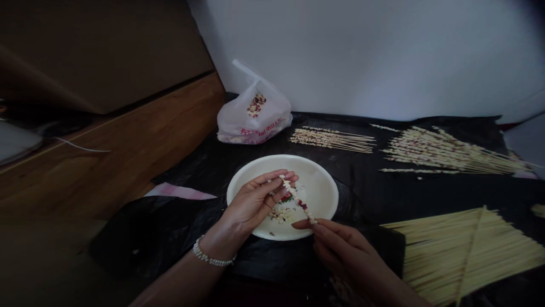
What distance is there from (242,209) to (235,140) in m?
0.30

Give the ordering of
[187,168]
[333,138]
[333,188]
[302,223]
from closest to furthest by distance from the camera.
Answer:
[302,223]
[333,188]
[187,168]
[333,138]

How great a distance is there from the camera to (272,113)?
0.33 meters

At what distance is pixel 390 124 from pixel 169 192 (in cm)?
74.2

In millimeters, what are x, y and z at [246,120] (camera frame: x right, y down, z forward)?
(-78, -118, 341)

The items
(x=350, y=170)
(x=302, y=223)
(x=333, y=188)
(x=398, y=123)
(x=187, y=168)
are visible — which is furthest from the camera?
(x=398, y=123)

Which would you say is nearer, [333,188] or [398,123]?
[333,188]

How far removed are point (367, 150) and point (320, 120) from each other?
0.727 ft

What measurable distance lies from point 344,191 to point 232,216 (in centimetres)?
25.3

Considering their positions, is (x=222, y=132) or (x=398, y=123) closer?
(x=222, y=132)

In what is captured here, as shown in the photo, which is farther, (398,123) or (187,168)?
(398,123)

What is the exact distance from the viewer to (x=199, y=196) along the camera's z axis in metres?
0.32

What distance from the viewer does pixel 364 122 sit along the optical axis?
493 mm

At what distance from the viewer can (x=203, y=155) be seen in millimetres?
423

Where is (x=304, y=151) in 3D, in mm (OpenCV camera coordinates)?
(83, -17, 415)

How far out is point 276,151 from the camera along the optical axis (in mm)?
426

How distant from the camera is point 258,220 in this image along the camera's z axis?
0.663 feet

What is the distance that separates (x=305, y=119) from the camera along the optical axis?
0.52 meters

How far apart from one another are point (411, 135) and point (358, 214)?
1.203 feet

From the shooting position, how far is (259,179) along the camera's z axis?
243 mm

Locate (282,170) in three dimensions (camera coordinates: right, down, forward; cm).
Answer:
(0.9, 3.7, 24.1)

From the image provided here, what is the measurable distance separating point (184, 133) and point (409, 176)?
0.64 m

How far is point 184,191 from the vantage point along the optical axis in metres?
0.33
